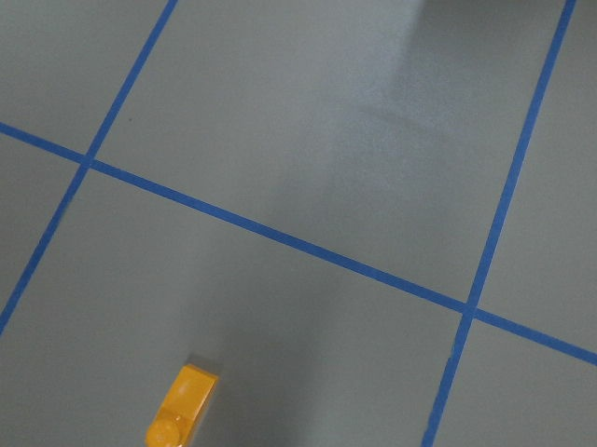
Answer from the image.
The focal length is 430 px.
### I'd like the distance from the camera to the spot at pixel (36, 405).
about 390 mm

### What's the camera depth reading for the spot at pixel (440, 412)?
about 383 mm

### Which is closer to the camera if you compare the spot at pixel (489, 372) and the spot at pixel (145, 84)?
the spot at pixel (489, 372)

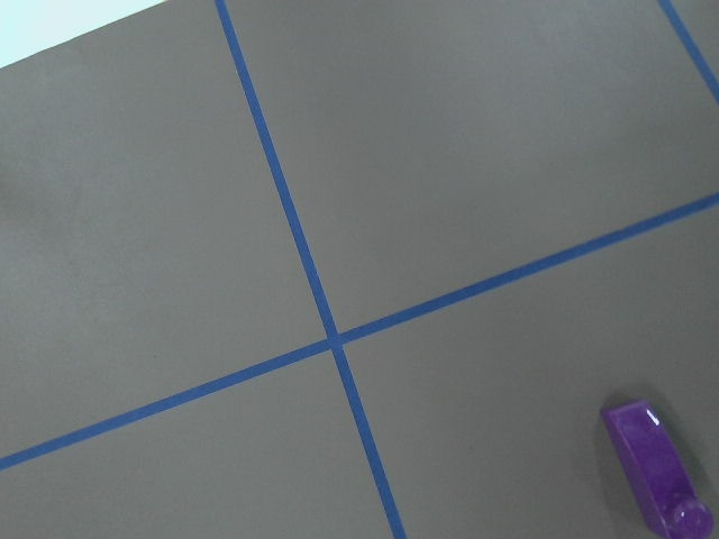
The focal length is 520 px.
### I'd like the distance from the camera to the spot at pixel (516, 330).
about 450 mm

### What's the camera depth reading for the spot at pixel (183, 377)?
about 459 mm

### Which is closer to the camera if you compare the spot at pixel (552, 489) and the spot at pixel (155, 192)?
the spot at pixel (552, 489)

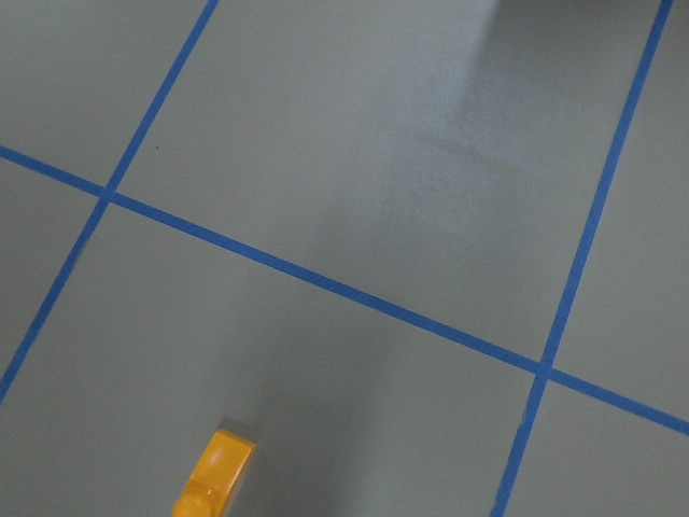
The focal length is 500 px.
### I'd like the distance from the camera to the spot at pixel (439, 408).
about 398 mm

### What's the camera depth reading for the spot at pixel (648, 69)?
about 459 mm

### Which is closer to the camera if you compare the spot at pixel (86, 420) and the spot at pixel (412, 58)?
the spot at pixel (86, 420)

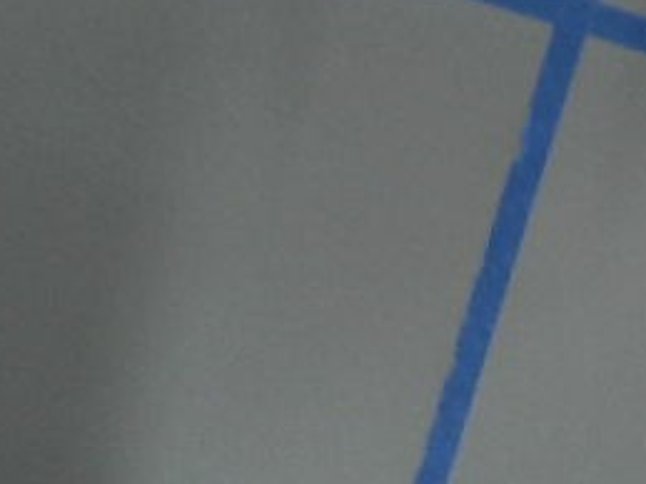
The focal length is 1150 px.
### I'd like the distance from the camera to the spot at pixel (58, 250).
about 335 mm

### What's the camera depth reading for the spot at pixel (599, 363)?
about 344 mm

